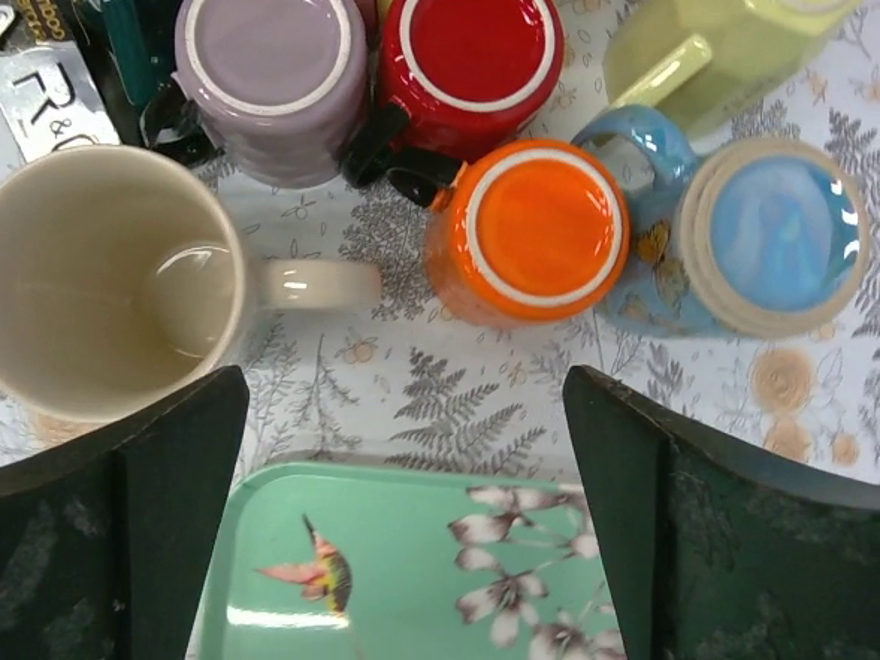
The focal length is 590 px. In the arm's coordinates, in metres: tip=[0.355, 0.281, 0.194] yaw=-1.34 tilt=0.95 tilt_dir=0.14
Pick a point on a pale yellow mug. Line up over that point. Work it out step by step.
Pale yellow mug: pixel (738, 18)
Going straight down, the gripper lands at: (367, 366)
Offset right in the picture ≈ 0.155 m
Offset up in the picture ≈ 0.148 m
Picture right, in the arm's axes = (cos(yaw), sin(yaw)) = (cos(-1.34), sin(-1.34)) = (0.229, -0.973)
Picture up, in the arm's axes = (-sin(yaw), cos(yaw)) = (0.973, 0.229)
Move = offset right × picture right + offset up × picture up = 0.155 × (0.229, -0.973) + 0.148 × (0.973, 0.229) = (0.179, -0.117) m
Target = tip + move = (0.355, 0.281) + (0.179, -0.117) = (0.534, 0.164) m
Distance to move = √(0.179² + (-0.117)²) = 0.214 m
Already lined up (within 0.02 m)? 0.214 ≥ 0.02, so no
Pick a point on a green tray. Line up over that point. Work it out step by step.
Green tray: pixel (402, 556)
Going straight down, the gripper lands at: (367, 366)
Offset right in the picture ≈ 0.018 m
Offset up in the picture ≈ -0.106 m
Picture right, in the arm's axes = (cos(yaw), sin(yaw)) = (cos(-1.34), sin(-1.34)) = (0.229, -0.973)
Picture up, in the arm's axes = (-sin(yaw), cos(yaw)) = (0.973, 0.229)
Move = offset right × picture right + offset up × picture up = 0.018 × (0.229, -0.973) + (-0.106) × (0.973, 0.229) = (-0.099, -0.042) m
Target = tip + move = (0.355, 0.281) + (-0.099, -0.042) = (0.256, 0.239) m
Distance to move = √((-0.099)² + (-0.042)²) = 0.108 m
Already lined up (within 0.02 m)? 0.108 ≥ 0.02, so no
